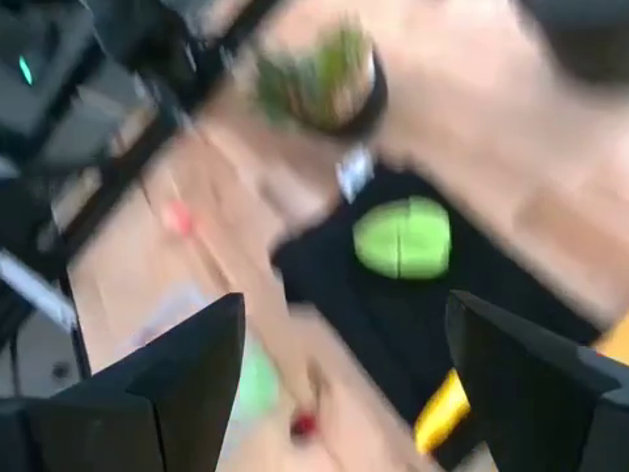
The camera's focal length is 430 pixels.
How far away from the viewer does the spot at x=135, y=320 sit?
0.523 metres
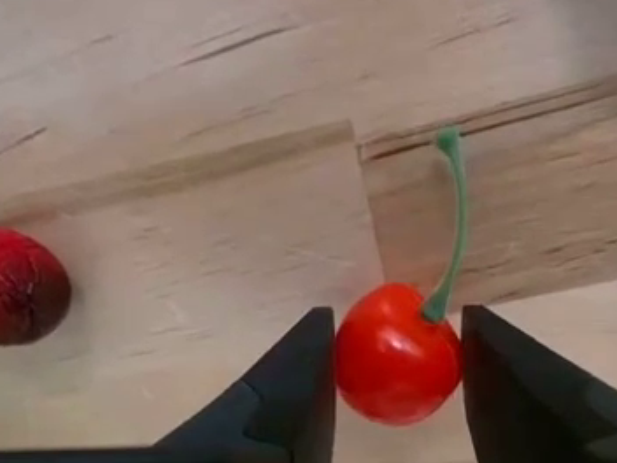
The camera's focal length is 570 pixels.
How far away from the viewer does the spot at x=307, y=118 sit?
0.103 metres
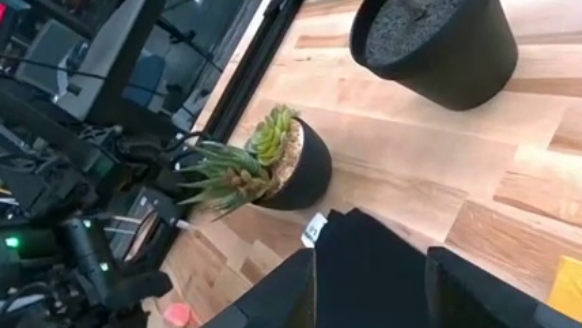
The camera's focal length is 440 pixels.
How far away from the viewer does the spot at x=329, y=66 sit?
0.589 metres
